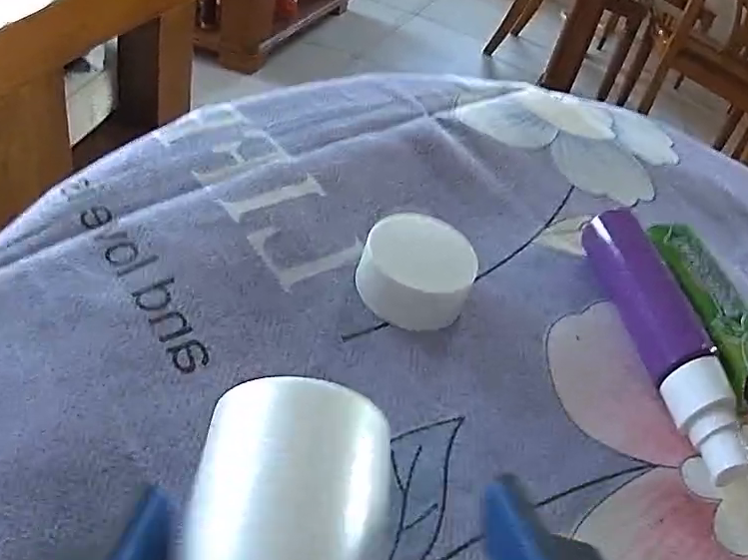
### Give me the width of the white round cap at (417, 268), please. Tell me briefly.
About 0.031 meters across.

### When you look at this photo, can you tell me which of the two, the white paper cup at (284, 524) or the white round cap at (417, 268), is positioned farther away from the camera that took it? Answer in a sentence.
It's the white round cap.

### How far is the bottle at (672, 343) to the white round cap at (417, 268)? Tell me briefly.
Close to 0.081 meters.

